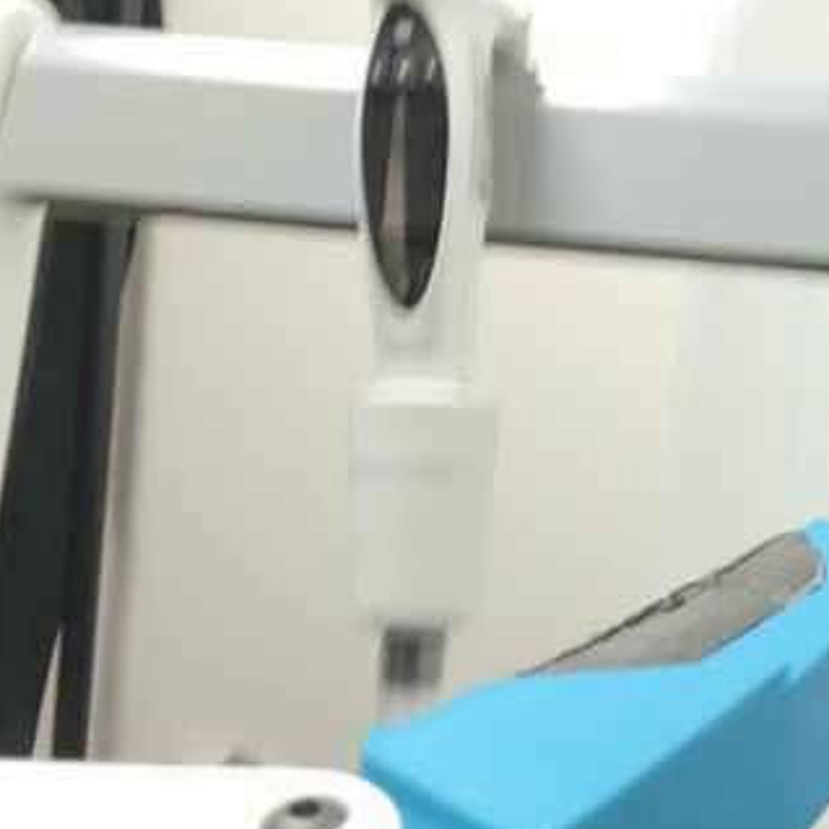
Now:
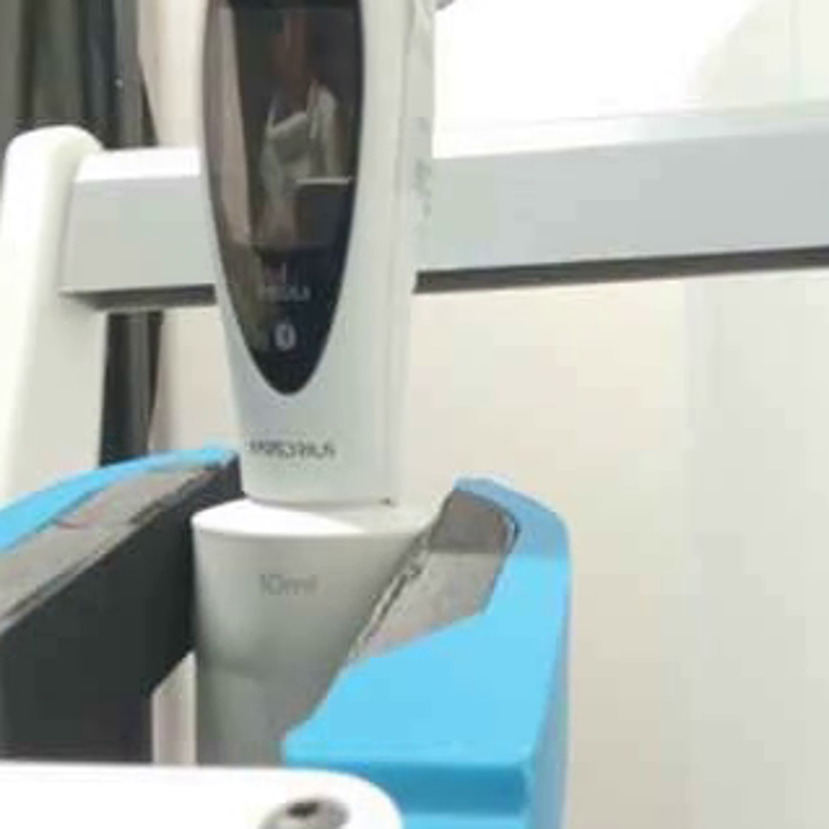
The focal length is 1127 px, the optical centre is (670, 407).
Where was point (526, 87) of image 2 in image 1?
out of view
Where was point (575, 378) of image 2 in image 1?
[568, 290]
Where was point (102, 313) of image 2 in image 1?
[39, 210]
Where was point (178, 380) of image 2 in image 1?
[157, 233]
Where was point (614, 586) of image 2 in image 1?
[580, 507]
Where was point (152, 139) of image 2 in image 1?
out of view
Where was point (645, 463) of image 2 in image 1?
[628, 389]
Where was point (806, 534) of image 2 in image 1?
[781, 530]
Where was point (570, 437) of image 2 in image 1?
[555, 351]
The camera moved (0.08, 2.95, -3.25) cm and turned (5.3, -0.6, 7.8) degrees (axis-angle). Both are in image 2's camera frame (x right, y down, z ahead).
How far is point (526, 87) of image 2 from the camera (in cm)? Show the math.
In image 1: out of view, so can't triangulate
Depth by eye ≈ 105.4 cm
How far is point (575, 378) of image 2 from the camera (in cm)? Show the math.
In image 1: (568, 290)
Lens distortion: small
Corrected for the turn = (568, 290) rotated by (-5.3, 0.6, -7.8) degrees = (573, 408)
Parallax in y = 408 − 378 = 30 px
Pixels from centre = 408 − 407 = 1 px
Depth = (focal length × move down − pixels from centre × move ahead) ÷ parallax = (1127 × 2.95 − 1 × (-3.25)) ÷ 30 = (3324.65 − (-3.25)) ÷ 30 = 3327.9 ÷ 30 = 110.9 cm
